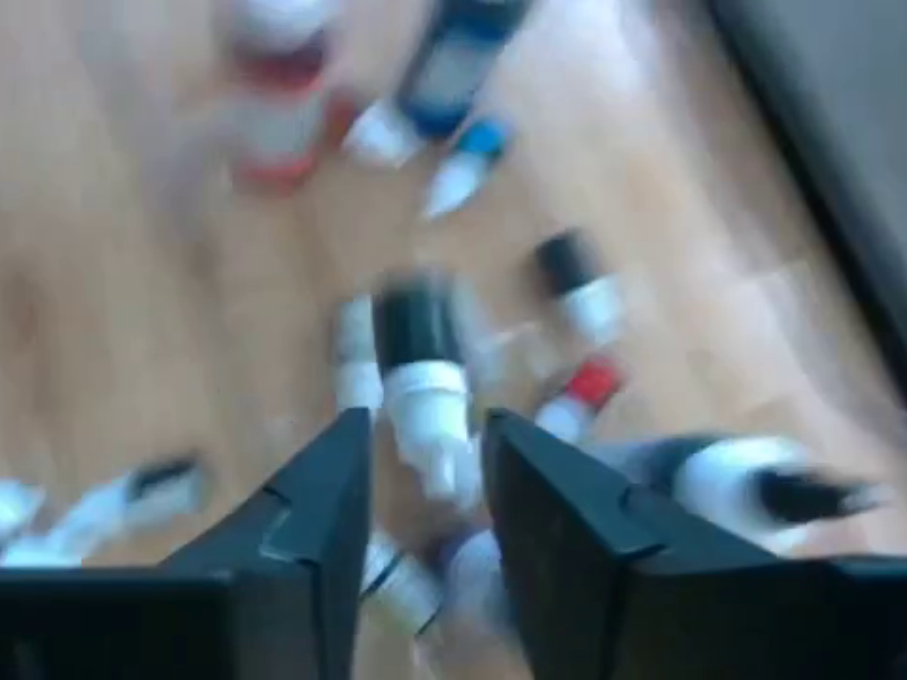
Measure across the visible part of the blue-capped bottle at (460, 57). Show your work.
Real size ≈ 2.8 cm
Endpoints: (423, 36), (489, 74)
Apparent size = √((489 - 423)² + (74 - 36)²) = 76 px
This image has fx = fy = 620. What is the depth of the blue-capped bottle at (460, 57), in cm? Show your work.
Distance from the camera = focal length × real size / apparent size = 620 × 2.8 / 76 = 22.8 cm
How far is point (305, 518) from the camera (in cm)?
6.8
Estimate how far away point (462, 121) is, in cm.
26.1
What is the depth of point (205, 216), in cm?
24.2
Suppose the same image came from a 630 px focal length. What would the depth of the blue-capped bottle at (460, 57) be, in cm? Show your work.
Distance from the camera = focal length × real size / apparent size = 630 × 2.8 / 76 = 23.2 cm
